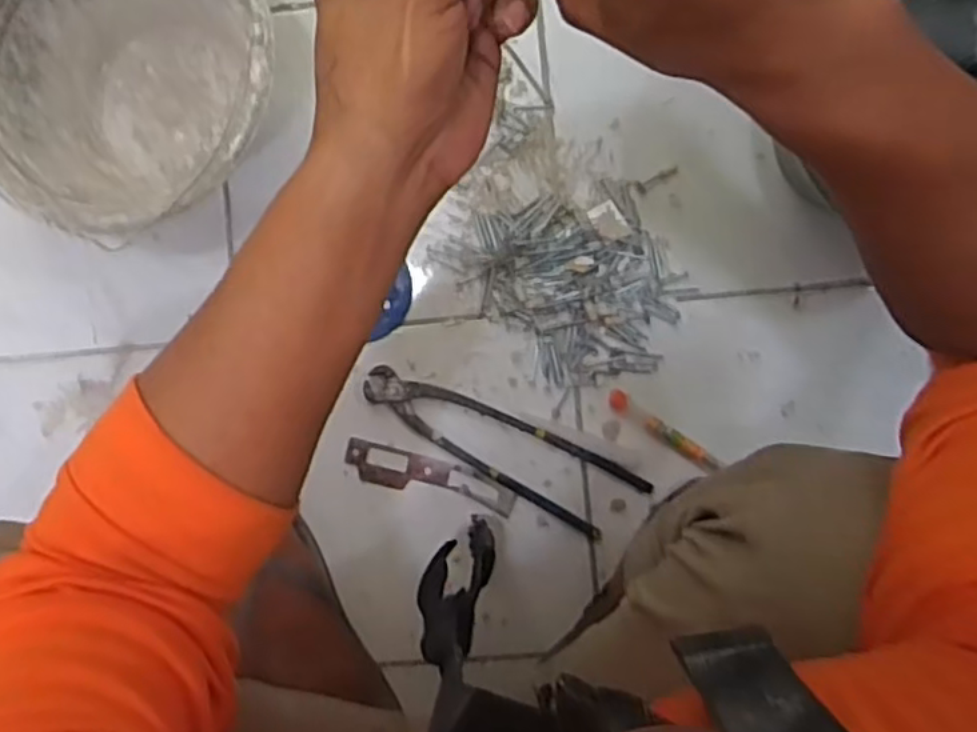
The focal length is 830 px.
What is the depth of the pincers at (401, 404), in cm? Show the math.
Edge pixels: (362, 389), (600, 532)
Actual size ~ 24.8 cm
Size in the image = sqrt((600 - 362)**2 + (532 - 389)**2) = 278 px
Distance = focal length * actual size / size in the image = 830 * 24.8 / 278 = 74.0 cm
